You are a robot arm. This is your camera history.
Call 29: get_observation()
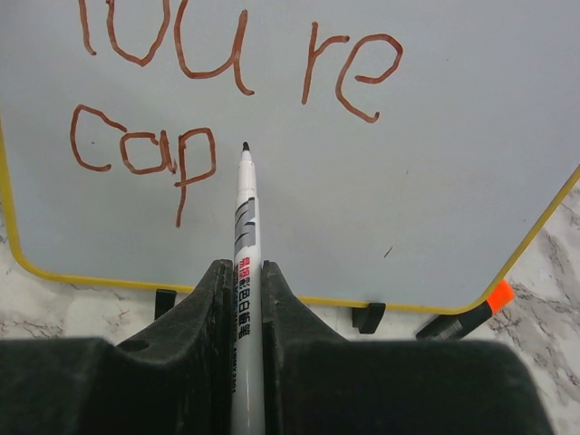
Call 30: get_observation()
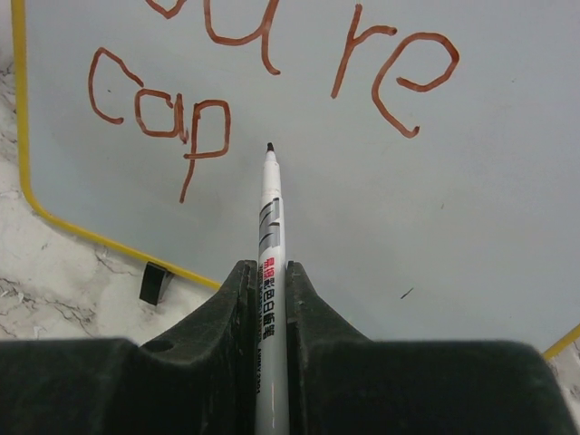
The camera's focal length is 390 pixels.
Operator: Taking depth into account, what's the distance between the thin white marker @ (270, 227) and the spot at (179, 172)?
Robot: 9 cm
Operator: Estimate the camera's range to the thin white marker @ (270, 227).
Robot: 15 cm
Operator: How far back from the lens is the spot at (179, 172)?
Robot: 22 cm
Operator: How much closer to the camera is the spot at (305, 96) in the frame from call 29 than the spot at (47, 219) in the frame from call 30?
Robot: 3 cm
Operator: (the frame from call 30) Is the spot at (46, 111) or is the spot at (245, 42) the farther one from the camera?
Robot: the spot at (46, 111)
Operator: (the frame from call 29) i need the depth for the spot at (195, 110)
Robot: 20 cm
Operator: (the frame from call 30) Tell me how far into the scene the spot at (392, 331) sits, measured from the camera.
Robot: 27 cm
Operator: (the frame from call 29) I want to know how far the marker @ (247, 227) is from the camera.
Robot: 15 cm
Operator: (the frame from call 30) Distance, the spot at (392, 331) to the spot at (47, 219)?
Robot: 24 cm
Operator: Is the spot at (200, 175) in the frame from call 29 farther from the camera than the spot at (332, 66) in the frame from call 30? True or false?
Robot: true
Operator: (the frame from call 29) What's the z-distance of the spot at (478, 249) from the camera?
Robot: 31 cm
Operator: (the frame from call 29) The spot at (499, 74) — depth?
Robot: 23 cm
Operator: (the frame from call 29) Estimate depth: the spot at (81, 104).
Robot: 19 cm
